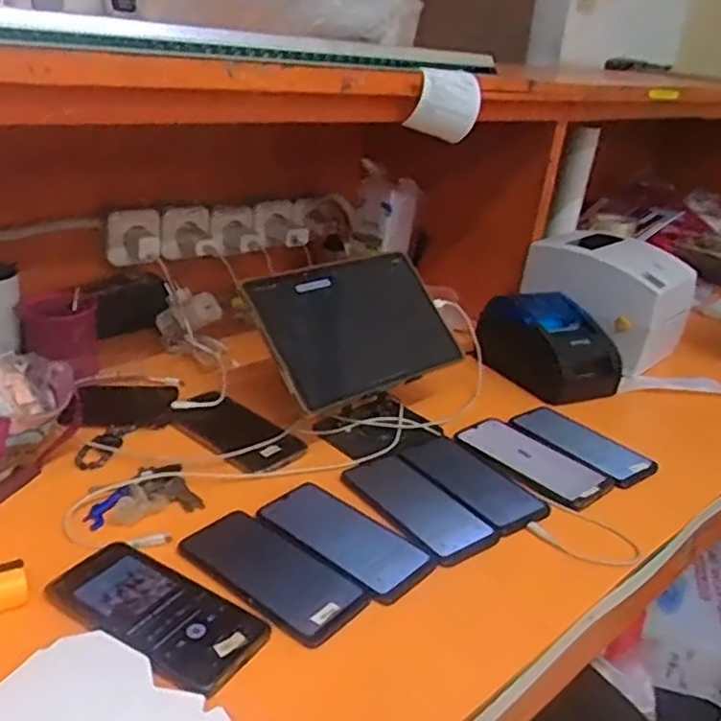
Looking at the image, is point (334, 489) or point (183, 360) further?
point (183, 360)

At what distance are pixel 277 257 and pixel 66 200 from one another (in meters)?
0.427

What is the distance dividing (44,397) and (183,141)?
1.958 feet

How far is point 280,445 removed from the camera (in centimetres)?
77.6

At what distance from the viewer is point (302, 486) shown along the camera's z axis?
70.9 centimetres

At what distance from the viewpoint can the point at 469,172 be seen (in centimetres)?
115.7

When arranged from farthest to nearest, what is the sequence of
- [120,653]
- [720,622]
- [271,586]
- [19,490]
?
1. [720,622]
2. [19,490]
3. [271,586]
4. [120,653]

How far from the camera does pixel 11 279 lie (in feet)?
2.762

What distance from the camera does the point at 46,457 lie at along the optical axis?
71.9 centimetres

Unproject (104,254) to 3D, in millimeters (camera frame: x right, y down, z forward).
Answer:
(-367, -152, 1018)

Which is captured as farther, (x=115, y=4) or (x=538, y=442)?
(x=115, y=4)

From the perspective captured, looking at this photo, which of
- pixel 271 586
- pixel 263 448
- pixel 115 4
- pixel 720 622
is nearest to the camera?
pixel 271 586

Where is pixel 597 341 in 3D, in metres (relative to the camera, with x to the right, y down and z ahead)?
(0.358, -0.028, 1.068)

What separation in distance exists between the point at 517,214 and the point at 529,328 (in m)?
0.220

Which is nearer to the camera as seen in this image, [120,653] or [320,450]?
[120,653]

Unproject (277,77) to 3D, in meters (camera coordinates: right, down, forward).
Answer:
(-0.075, -0.258, 0.644)

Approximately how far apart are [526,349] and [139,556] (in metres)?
0.656

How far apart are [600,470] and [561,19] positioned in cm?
174.5

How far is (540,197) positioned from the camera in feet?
3.564

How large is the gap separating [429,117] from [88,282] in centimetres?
55.4

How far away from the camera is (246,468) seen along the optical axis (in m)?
0.752

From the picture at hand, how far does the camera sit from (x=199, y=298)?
3.390 ft

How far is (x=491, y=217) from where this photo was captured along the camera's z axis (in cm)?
118.4
